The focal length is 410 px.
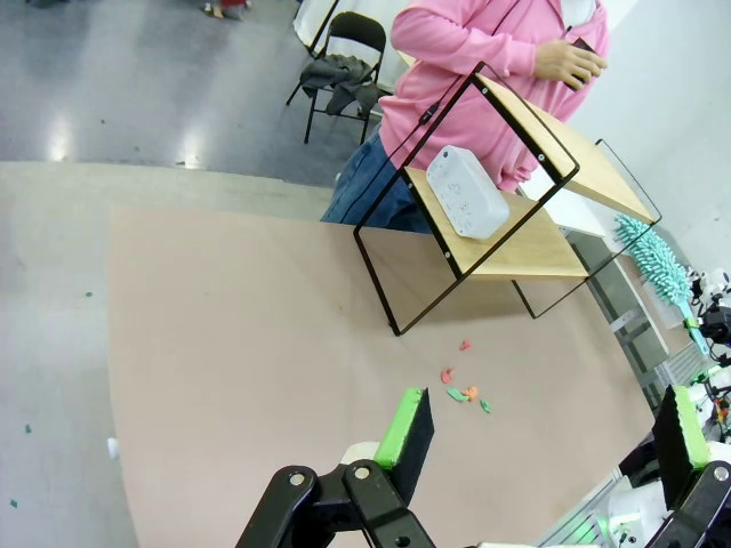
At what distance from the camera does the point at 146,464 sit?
1.213 feet

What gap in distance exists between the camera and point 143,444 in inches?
15.02

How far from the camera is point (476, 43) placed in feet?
1.943

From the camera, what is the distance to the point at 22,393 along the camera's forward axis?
0.885m

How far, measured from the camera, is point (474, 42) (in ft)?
1.944
